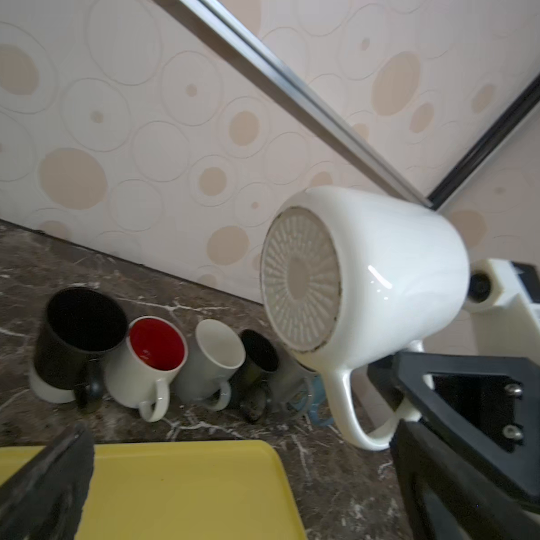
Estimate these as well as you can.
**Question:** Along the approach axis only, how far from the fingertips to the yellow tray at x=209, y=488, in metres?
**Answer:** 0.162 metres

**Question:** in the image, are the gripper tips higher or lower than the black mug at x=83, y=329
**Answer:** Lower

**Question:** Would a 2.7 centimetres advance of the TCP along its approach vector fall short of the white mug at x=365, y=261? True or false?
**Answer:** True

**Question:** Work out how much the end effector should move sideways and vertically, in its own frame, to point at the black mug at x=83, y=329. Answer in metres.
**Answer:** 0.195 metres to the left, then 0.141 metres down

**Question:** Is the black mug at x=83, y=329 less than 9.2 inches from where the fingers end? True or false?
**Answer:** False

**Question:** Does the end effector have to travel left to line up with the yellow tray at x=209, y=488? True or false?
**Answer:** True

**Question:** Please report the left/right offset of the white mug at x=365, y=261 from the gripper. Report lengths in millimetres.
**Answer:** 53 millimetres to the right

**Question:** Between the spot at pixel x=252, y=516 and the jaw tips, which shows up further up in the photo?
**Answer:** The jaw tips

